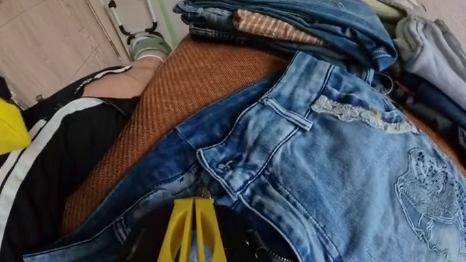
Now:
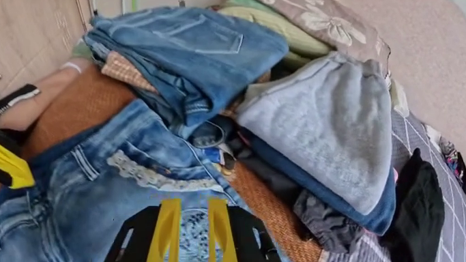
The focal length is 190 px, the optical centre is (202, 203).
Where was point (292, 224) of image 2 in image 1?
[457, 157]
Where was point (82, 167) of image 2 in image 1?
[289, 118]
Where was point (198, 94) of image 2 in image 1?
[373, 42]
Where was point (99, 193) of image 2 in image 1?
[330, 142]
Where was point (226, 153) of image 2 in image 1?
[393, 102]
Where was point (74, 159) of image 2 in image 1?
[270, 108]
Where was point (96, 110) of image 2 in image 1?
[239, 69]
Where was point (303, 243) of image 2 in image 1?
out of view
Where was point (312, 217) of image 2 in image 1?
out of view
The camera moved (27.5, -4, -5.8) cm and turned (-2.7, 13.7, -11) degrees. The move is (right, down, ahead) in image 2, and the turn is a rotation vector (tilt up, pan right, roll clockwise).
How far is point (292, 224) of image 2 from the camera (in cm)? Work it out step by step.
Same point in image 1: (457, 157)
Lens distortion: too large to triangulate
Estimated depth ≈ 29.5 cm
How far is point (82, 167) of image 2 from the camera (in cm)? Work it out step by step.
Same point in image 1: (289, 118)
Lens distortion: too large to triangulate
Estimated depth ≈ 28.1 cm
